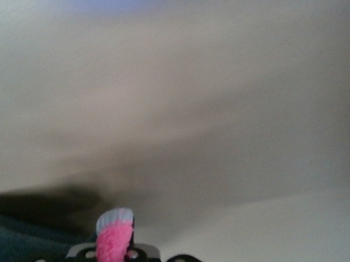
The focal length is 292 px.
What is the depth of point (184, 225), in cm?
17.8
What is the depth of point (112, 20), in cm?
12.1
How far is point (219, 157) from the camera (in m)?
0.15
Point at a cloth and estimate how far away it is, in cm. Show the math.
Pixel: (113, 250)
Edge pixels: (95, 257), (125, 257)
Size in the image = 125 - 95 = 30 px
True size: about 1.2 cm
Depth = focal length * true size / size in the image = 292 * 1.2 / 30 = 11.7 cm
